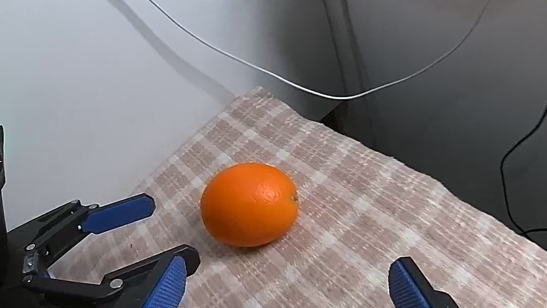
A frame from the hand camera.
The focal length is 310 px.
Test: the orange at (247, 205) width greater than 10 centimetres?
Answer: no
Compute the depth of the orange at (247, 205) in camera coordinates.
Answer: about 20.9 centimetres
